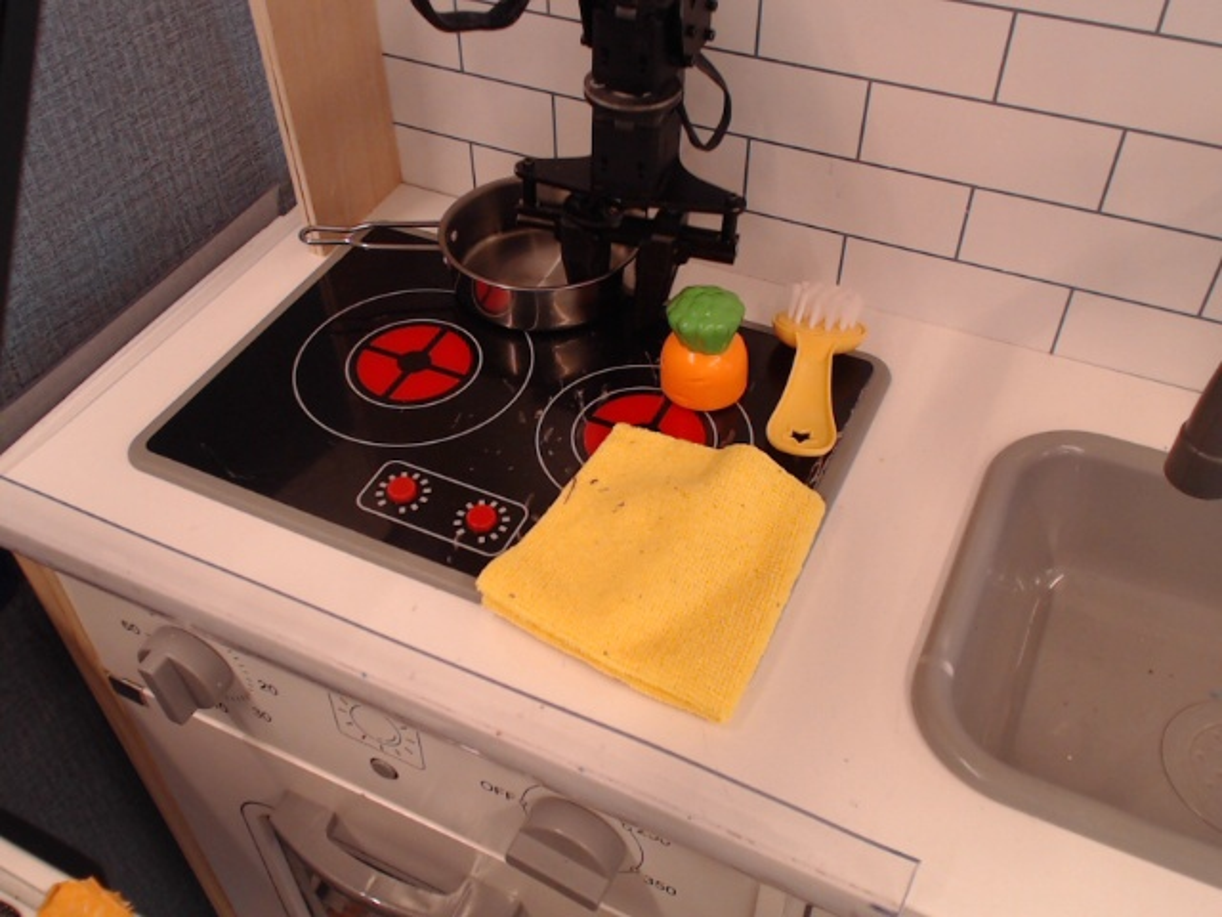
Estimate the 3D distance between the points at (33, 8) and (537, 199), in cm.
36.0
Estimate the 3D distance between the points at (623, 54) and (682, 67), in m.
0.025
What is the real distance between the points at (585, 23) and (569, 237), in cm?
9.3
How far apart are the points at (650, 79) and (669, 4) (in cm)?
2.8
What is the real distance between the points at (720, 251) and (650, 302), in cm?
4.1
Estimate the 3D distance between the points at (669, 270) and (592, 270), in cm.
4.1
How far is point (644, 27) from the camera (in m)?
0.444
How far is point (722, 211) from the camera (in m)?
0.493
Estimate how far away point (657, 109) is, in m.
0.463
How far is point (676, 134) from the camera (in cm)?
51.1
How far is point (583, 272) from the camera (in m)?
0.526
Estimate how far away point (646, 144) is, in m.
0.477
